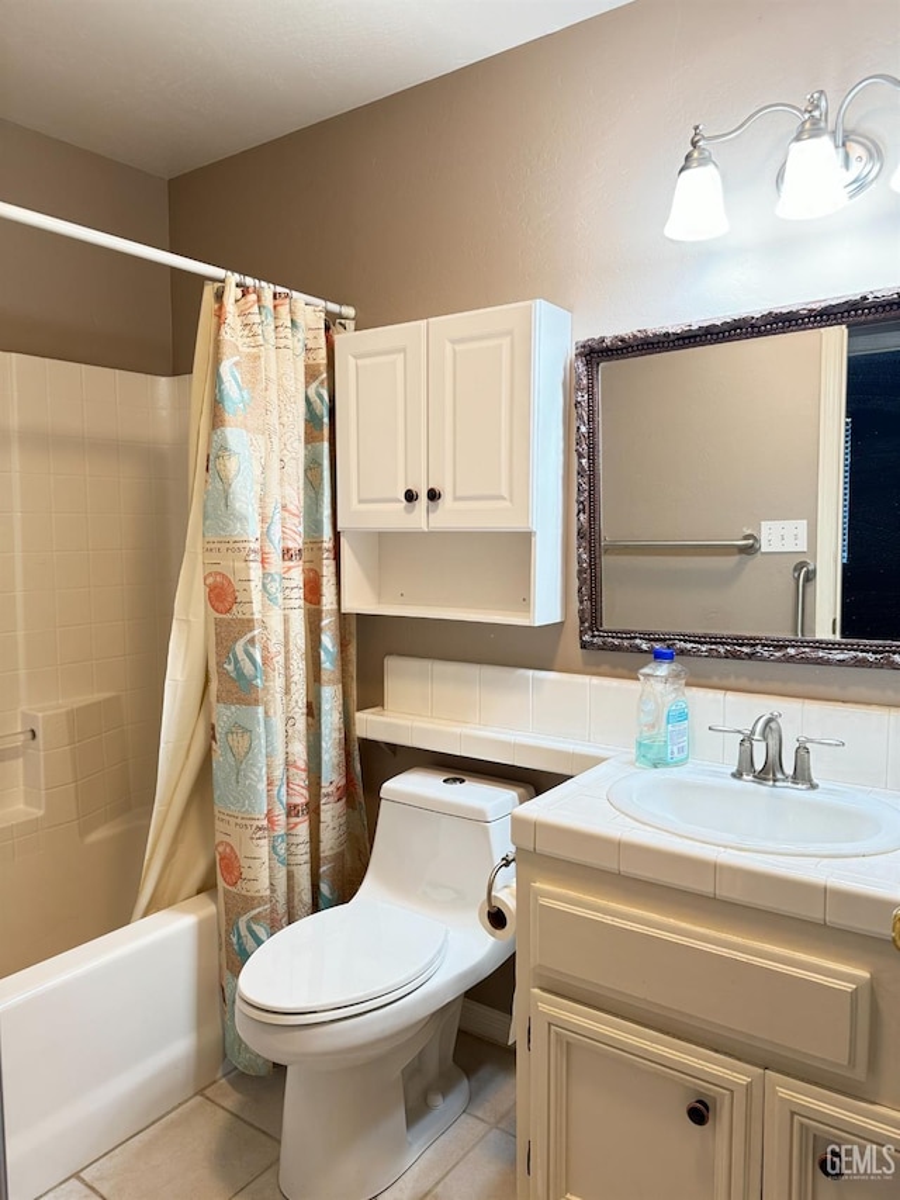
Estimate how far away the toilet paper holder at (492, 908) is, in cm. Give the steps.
Edge pixels: (508, 853), (497, 930)
True span ≈ 14.6 cm
Span in pixels = √((508 − 497)² + (930 − 853)²) = 78 px
Focal length ≈ 840 px
Depth = focal length × true span / span in pixels = 840 × 14.6 / 78 = 157.2 cm
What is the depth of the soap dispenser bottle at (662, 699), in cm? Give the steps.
Edge pixels: (662, 646), (662, 768)
True span ≈ 25.0 cm
Span in pixels = 768 − 646 = 122 px
Depth = focal length × true span / span in pixels = 840 × 25.0 / 122 = 172.1 cm
